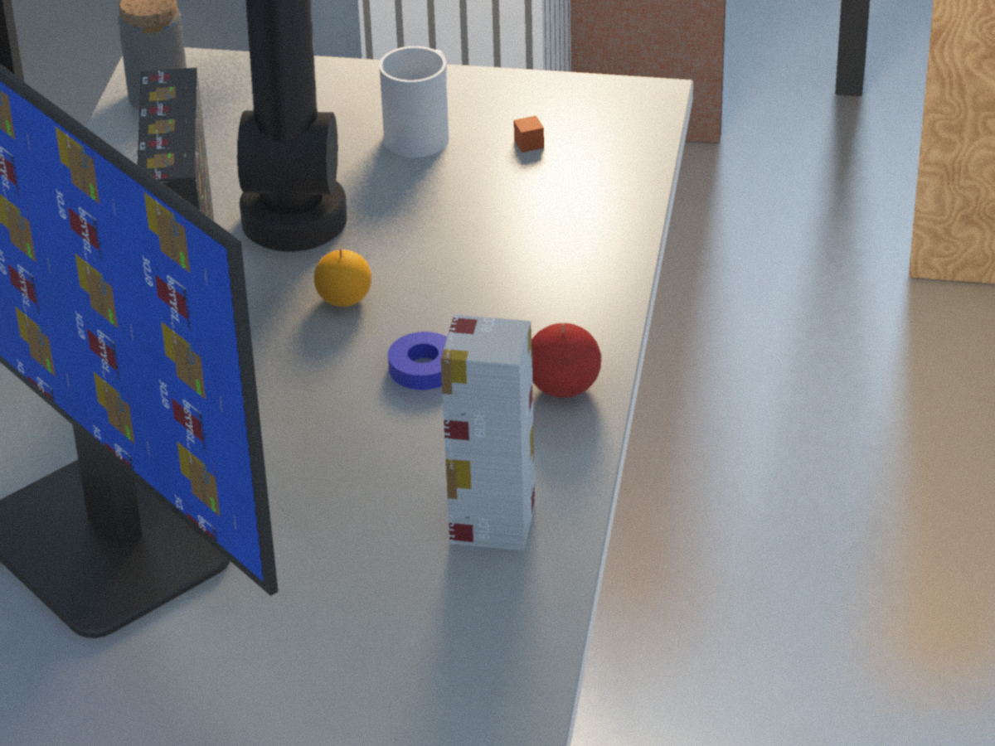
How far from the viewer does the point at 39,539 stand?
2449 mm

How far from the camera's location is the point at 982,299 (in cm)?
426.8

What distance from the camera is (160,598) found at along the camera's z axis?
2382 millimetres

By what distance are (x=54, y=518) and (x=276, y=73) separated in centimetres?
54.7

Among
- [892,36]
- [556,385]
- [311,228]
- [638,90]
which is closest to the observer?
[556,385]

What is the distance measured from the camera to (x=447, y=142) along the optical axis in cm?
297.1

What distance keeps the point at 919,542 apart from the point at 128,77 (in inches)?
56.70

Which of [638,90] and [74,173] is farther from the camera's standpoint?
[638,90]

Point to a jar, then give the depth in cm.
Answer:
[149, 40], 297.0 cm

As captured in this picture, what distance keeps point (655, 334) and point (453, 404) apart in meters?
1.907

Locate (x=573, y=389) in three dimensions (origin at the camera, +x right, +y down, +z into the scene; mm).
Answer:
(75, 17, 2579)

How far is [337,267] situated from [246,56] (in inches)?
20.68

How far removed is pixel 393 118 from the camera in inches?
115.38

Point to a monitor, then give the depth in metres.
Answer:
[126,376], 2.224 metres

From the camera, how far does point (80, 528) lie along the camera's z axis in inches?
96.83

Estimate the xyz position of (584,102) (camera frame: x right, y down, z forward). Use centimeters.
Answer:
(10.2, -31.5, 303.5)

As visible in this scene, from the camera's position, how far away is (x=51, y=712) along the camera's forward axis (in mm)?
2286

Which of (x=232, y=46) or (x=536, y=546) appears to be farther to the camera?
(x=232, y=46)

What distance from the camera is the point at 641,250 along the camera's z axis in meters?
2.802
